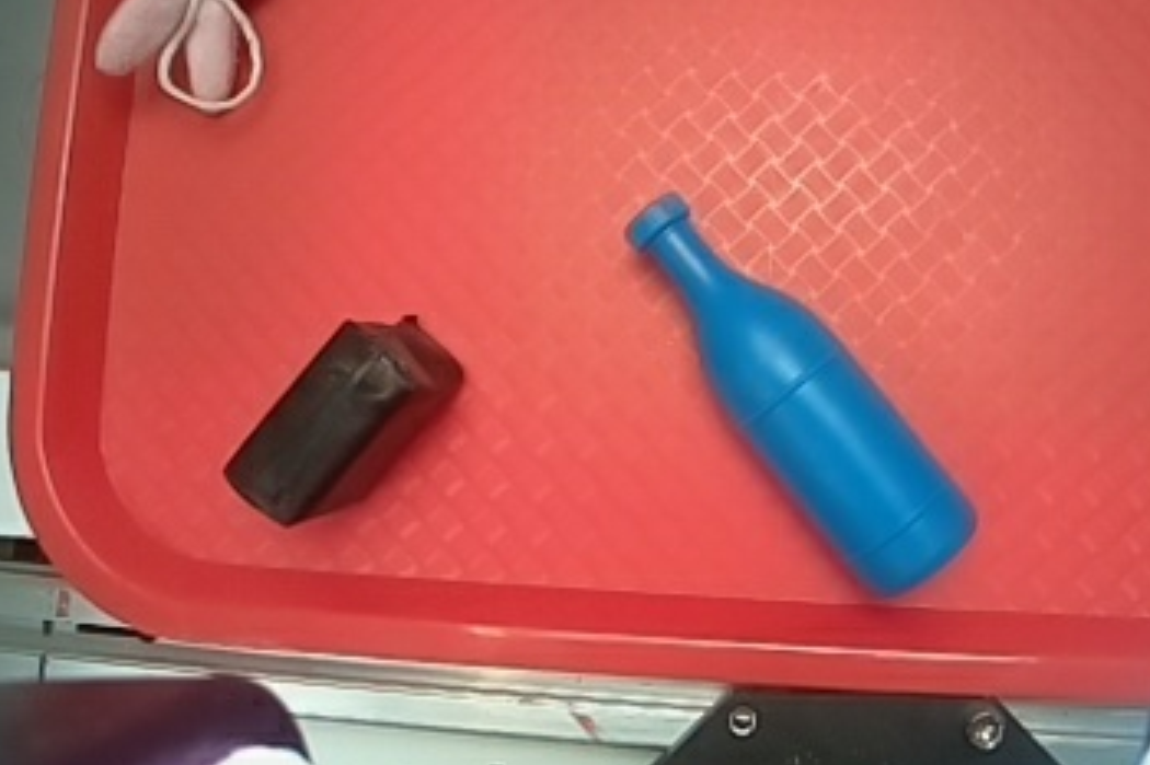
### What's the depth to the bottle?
Approx. 26.8 centimetres.

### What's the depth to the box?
Approx. 25.2 centimetres.

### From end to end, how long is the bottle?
Approx. 11.8 centimetres.

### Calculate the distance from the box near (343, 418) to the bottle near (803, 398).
Approx. 11.0 centimetres.

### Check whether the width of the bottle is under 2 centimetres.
No.

